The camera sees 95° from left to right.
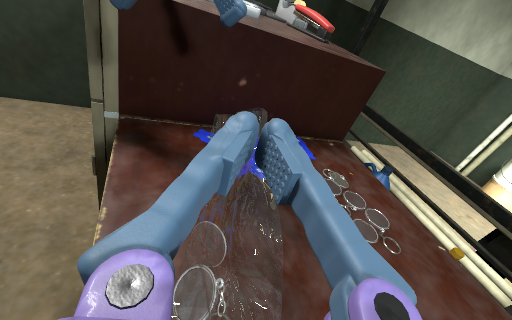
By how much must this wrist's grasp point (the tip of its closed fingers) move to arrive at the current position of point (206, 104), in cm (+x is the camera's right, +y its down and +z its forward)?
(-9.9, -9.7, 33.4)

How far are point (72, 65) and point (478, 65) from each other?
3634mm

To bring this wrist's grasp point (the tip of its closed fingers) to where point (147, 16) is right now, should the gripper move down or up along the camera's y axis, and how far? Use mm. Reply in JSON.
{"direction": "up", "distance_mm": 199}

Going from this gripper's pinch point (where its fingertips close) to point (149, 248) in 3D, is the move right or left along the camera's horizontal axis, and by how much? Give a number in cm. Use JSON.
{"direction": "left", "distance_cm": 2.8}

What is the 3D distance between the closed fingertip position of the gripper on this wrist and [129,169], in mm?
273

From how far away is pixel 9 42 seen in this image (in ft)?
4.094

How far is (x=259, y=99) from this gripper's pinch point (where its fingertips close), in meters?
0.382

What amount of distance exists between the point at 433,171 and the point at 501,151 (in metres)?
2.868

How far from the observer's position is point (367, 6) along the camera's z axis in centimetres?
172.7

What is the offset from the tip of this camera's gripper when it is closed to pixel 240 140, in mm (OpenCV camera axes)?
(-8, 5, -27)

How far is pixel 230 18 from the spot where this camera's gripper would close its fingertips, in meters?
0.164

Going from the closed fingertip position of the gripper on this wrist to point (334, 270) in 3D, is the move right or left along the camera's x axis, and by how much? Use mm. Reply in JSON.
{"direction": "right", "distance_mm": 26}

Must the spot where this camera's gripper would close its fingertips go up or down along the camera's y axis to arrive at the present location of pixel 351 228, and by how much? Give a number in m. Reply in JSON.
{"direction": "down", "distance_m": 0.038}

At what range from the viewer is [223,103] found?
48.0 cm

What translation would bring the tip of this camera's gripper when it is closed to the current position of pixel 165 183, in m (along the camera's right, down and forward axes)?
(-0.130, 0.047, 0.204)

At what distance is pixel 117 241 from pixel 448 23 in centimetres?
287.4

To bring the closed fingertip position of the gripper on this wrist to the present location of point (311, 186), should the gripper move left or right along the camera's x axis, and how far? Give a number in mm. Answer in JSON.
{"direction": "right", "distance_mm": 22}

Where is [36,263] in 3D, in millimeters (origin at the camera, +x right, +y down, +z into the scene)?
(-748, 353, 806)

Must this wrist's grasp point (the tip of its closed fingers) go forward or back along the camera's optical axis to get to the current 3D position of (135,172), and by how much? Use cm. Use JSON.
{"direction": "forward", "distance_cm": 20.2}

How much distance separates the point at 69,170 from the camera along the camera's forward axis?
114.2 centimetres
